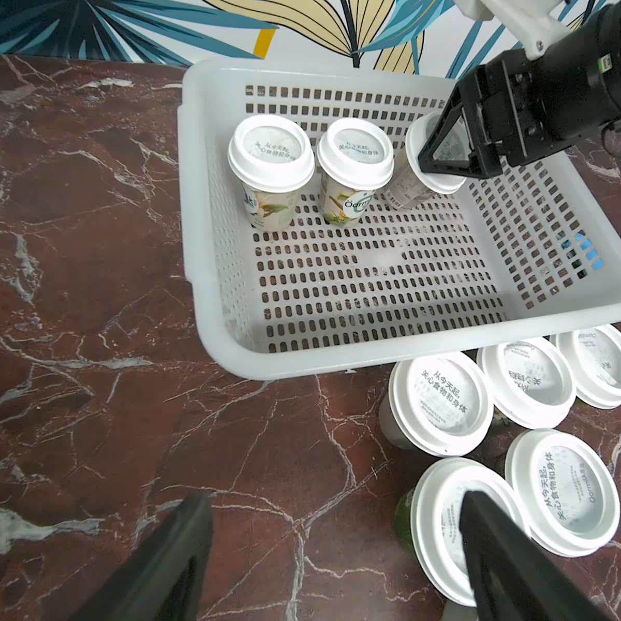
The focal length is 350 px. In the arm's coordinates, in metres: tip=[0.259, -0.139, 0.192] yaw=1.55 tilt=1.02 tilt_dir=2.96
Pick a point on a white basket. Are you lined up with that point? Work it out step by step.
White basket: pixel (503, 264)
Where the gripper would land, going straight down: (270, 518)
Gap right in the image ≈ 0.234 m
Gap up in the image ≈ 0.232 m
Image right, in the arm's axes = (cos(yaw), sin(yaw)) = (cos(1.55), sin(1.55)) = (0.021, 1.000)
Image up, in the arm's axes = (-sin(yaw), cos(yaw)) = (-1.000, 0.021)
Move = gap right * image right + gap up * image up = 0.234 * (0.021, 1.000) + 0.232 * (-1.000, 0.021) = (-0.227, 0.239) m
Target = tip + move = (0.259, -0.139) + (-0.227, 0.239) = (0.032, 0.100) m
Length of the move = sqrt((-0.227)^2 + 0.239^2) = 0.330 m
Lined up (within 0.02 m)? 0.330 >= 0.02, so no
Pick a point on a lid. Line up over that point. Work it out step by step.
Lid: pixel (354, 145)
Where the gripper would land, going straight down: (270, 518)
Gap right in the image ≈ 0.044 m
Gap up in the image ≈ 0.282 m
Image right, in the arm's axes = (cos(yaw), sin(yaw)) = (cos(1.55), sin(1.55)) = (0.021, 1.000)
Image up, in the arm's axes = (-sin(yaw), cos(yaw)) = (-1.000, 0.021)
Move = gap right * image right + gap up * image up = 0.044 * (0.021, 1.000) + 0.282 * (-1.000, 0.021) = (-0.281, 0.050) m
Target = tip + move = (0.259, -0.139) + (-0.281, 0.050) = (-0.022, -0.089) m
Length of the move = sqrt((-0.281)^2 + 0.050^2) = 0.285 m
Lined up before moving (within 0.02 m)? 0.285 >= 0.02, so no
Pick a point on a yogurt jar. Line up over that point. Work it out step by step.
Yogurt jar: pixel (271, 158)
Where the gripper would land, going straight down: (270, 518)
Gap right in the image ≈ -0.029 m
Gap up in the image ≈ 0.252 m
Image right, in the arm's axes = (cos(yaw), sin(yaw)) = (cos(1.55), sin(1.55)) = (0.021, 1.000)
Image up, in the arm's axes = (-sin(yaw), cos(yaw)) = (-1.000, 0.021)
Move = gap right * image right + gap up * image up = -0.029 * (0.021, 1.000) + 0.252 * (-1.000, 0.021) = (-0.253, -0.024) m
Target = tip + move = (0.259, -0.139) + (-0.253, -0.024) = (0.006, -0.163) m
Length of the move = sqrt((-0.253)^2 + (-0.024)^2) = 0.254 m
Lined up before moving (within 0.02 m)? 0.254 >= 0.02, so no
